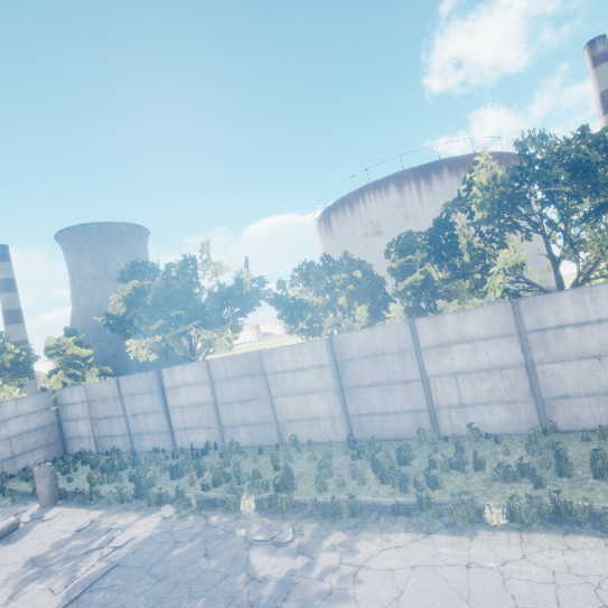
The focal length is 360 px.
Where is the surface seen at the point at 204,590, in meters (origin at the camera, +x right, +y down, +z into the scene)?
(-1.78, 5.17, 6.50)

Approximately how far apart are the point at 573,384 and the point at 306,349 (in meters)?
7.89

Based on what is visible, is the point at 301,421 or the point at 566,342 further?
the point at 301,421

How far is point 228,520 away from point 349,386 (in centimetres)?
533

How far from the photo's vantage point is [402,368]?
1122 cm

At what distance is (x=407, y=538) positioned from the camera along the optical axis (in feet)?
21.5

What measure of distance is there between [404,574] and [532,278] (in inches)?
3112

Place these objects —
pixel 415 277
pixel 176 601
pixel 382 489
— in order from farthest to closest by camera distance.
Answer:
pixel 415 277, pixel 382 489, pixel 176 601

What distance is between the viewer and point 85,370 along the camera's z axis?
71.7 ft

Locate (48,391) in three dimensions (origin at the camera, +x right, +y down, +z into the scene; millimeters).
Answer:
(-14040, 4862, 20513)

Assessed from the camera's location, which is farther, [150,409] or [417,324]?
[150,409]

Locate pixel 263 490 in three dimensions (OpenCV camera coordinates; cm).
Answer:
(-109, 516, 987)

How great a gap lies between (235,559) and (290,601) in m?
1.91

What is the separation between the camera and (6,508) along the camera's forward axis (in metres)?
13.8

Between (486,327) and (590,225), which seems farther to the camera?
(590,225)

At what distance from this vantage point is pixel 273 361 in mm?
13331

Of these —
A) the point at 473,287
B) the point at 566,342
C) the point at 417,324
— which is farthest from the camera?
the point at 473,287

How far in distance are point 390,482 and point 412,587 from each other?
10.7ft

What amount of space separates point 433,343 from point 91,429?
18203 millimetres

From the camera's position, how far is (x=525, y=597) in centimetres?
471

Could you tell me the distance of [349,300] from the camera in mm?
18634

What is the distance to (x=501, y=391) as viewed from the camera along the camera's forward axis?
9879mm

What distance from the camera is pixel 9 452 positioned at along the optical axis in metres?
18.5
